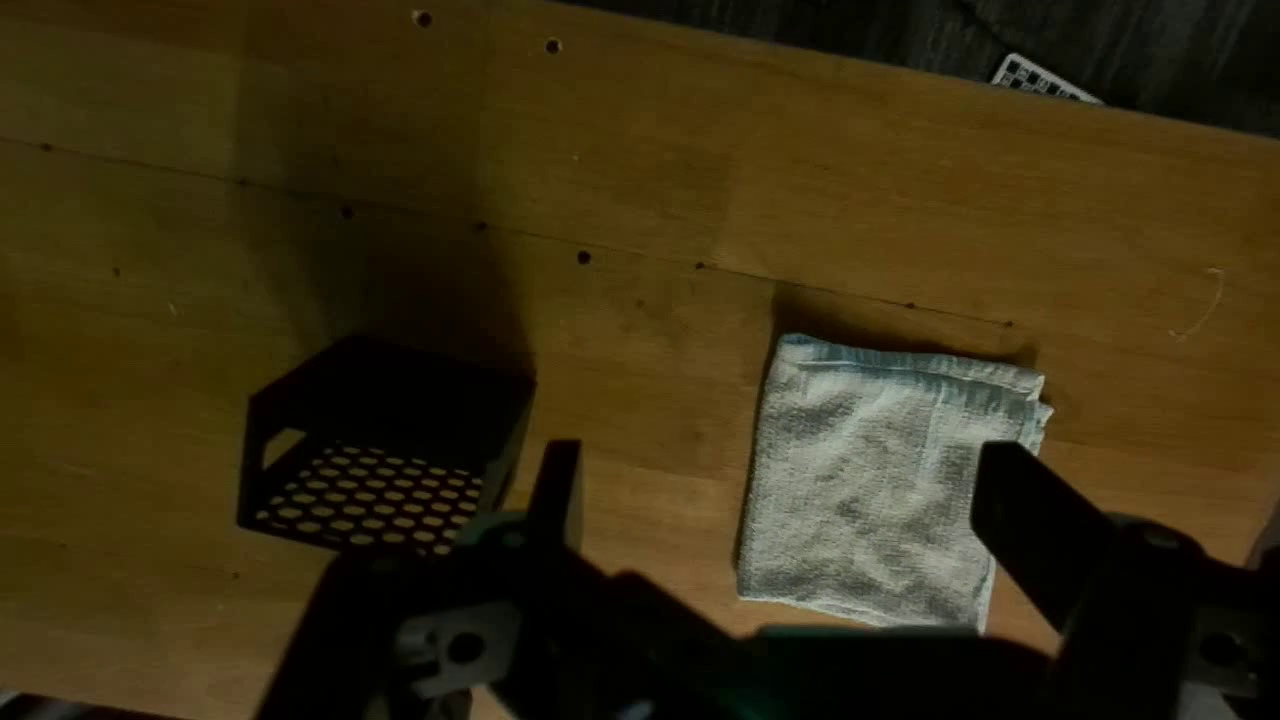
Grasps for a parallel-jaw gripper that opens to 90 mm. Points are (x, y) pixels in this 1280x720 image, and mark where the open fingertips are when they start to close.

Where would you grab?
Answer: [[890, 488], [981, 501]]

